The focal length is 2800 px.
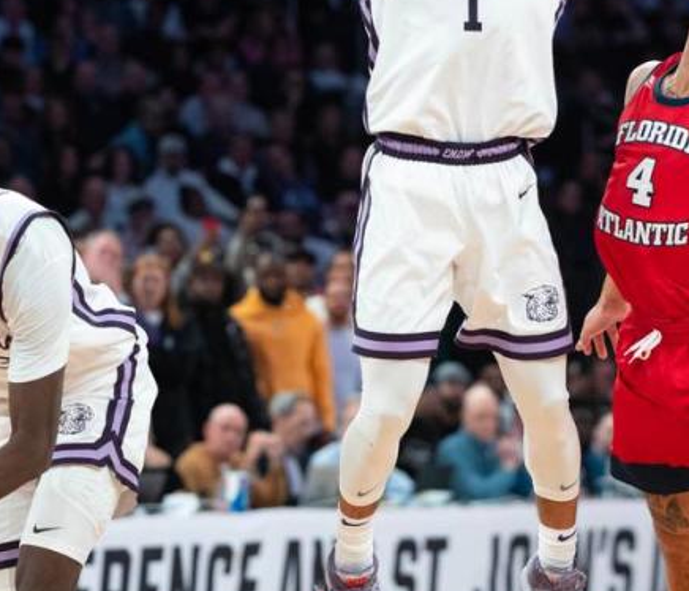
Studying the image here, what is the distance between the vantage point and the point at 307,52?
70.4 feet

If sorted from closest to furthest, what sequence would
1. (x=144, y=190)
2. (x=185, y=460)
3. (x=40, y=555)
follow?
(x=40, y=555) → (x=185, y=460) → (x=144, y=190)

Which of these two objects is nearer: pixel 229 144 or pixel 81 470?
pixel 81 470

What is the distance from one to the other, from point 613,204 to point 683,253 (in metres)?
0.31

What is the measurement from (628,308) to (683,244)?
526mm

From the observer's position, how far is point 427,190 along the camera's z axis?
8375 mm

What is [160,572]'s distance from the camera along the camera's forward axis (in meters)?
14.6

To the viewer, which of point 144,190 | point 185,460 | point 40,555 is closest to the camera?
point 40,555

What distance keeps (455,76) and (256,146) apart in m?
11.6

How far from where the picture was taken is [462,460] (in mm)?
16321

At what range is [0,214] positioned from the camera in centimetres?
777

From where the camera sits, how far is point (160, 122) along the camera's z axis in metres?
19.3

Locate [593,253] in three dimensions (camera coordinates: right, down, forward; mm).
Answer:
(1772, -298, 19905)

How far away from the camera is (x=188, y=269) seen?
53.0ft

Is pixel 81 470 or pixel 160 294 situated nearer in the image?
pixel 81 470

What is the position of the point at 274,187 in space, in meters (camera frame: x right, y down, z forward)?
(-0.49, -0.75, 19.50)

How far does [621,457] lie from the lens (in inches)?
337

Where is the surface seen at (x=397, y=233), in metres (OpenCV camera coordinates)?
(0.16, -0.19, 8.39)

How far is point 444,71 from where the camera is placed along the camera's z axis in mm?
8376

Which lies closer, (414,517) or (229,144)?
(414,517)

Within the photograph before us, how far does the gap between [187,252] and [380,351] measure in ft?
28.5

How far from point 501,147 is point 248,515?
22.2 feet

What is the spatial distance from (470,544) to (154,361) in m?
2.09
